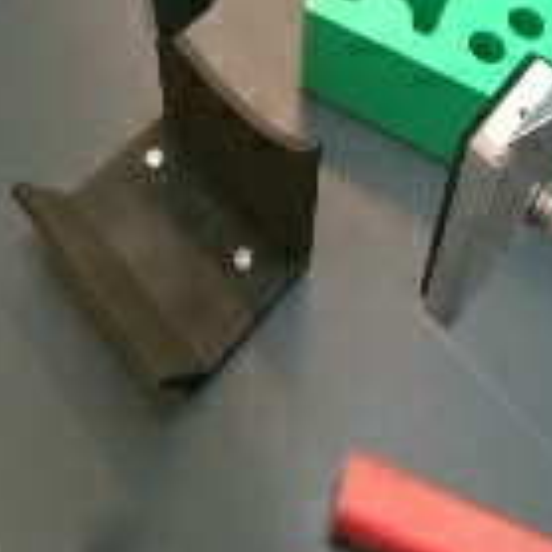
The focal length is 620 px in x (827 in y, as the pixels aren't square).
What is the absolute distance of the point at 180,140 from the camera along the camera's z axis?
373 millimetres

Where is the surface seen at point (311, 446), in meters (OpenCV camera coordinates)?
(0.017, 0.062, 0.303)

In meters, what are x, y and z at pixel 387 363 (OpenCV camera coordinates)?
(0.057, 0.034, 0.322)

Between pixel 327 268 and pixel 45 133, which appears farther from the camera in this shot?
pixel 45 133

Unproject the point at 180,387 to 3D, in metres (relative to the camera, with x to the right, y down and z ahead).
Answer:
(-0.048, 0.042, 0.314)

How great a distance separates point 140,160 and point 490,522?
23.7 centimetres

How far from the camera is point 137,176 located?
14.20 inches

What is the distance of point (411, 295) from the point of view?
13.39 inches

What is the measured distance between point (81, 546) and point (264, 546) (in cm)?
8.2

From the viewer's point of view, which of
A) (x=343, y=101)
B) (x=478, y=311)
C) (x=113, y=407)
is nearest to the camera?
(x=113, y=407)

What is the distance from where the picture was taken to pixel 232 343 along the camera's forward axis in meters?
0.318

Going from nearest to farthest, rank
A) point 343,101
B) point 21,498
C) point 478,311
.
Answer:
point 21,498 < point 478,311 < point 343,101

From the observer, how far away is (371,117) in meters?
0.387

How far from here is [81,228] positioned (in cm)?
33.2

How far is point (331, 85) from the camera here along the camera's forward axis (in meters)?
0.389

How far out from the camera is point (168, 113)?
14.85 inches

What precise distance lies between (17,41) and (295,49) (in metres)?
0.190

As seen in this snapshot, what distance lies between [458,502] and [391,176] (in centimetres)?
15.8

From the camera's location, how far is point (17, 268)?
1.120ft

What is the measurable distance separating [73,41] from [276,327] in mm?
216

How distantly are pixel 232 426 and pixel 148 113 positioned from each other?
0.169 metres

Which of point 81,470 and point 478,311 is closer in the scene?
point 81,470

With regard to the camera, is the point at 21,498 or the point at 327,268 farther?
the point at 327,268
